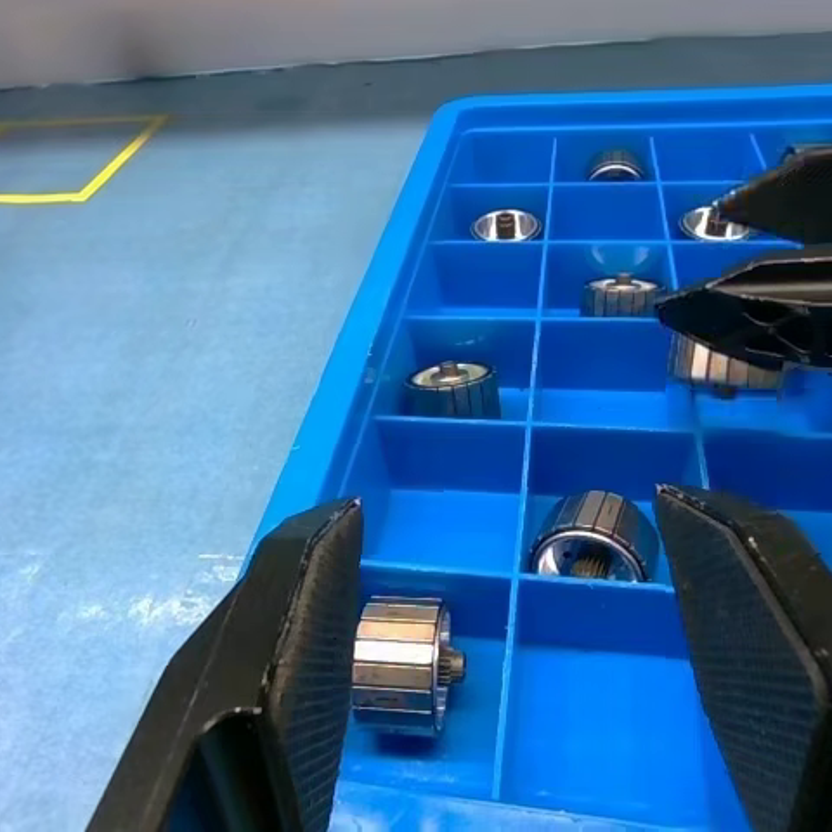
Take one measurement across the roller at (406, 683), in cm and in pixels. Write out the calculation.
Physical size: about 3.1 cm
Opposite edges: (402, 734), (414, 599)
Size in the image = sqrt((414 - 402)^2 + (734 - 599)^2) = 136 px
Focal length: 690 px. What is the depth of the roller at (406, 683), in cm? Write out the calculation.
Distance = focal length * physical size / size in the image = 690 * 3.1 / 136 = 15.7 cm
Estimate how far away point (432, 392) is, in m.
0.229
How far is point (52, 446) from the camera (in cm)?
30.8
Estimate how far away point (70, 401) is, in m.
0.332
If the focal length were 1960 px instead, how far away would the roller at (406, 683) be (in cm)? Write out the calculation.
Distance = focal length * physical size / size in the image = 1960 * 3.1 / 136 = 44.7 cm
